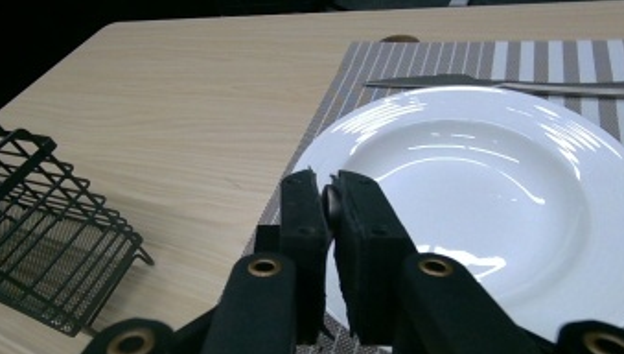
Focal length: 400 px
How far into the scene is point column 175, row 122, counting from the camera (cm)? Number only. 43.8
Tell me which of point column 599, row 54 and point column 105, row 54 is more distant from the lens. point column 105, row 54
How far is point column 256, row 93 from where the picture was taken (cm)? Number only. 44.2
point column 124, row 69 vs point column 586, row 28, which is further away point column 124, row 69
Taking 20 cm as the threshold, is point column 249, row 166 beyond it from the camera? Yes
